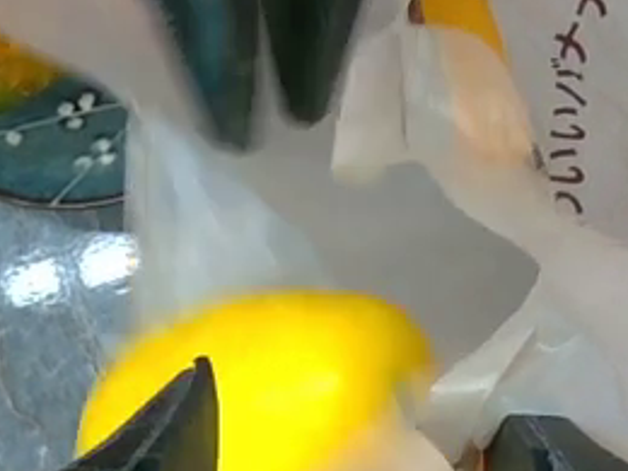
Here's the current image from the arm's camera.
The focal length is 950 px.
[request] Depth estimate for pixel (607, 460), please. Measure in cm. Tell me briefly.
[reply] Along the camera's viewing axis, pixel (607, 460) is 10.3 centimeters out.
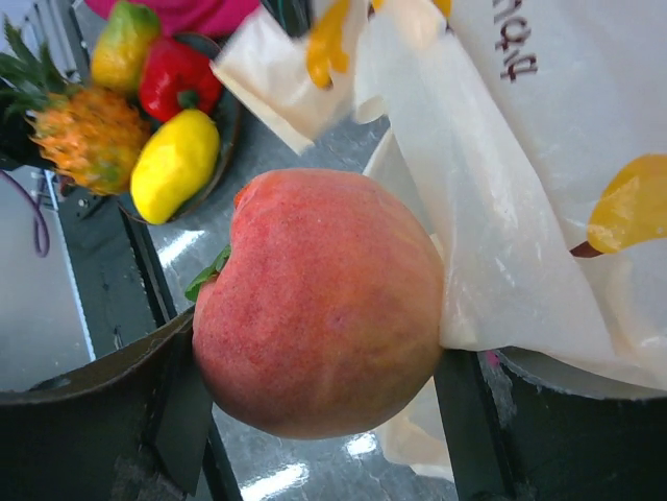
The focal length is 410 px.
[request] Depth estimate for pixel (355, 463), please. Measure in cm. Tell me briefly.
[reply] Along the camera's viewing axis, pixel (355, 463) is 33.5 centimeters out.
